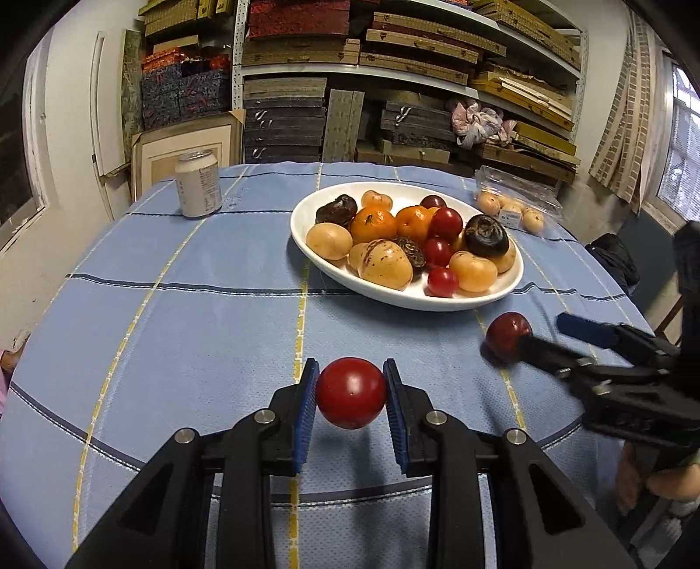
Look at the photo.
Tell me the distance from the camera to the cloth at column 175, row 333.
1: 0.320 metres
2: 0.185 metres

2: 0.185 metres

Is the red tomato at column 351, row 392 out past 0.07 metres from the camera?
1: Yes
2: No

1: Yes

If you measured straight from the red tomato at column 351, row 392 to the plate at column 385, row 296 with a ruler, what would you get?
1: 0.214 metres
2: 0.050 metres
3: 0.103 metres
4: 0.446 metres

3: 0.103 metres

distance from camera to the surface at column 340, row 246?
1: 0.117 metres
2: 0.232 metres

2: 0.232 metres

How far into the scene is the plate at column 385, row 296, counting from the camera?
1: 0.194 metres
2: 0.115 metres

1: 0.194 metres

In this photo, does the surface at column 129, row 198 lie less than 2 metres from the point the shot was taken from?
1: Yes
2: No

1: Yes

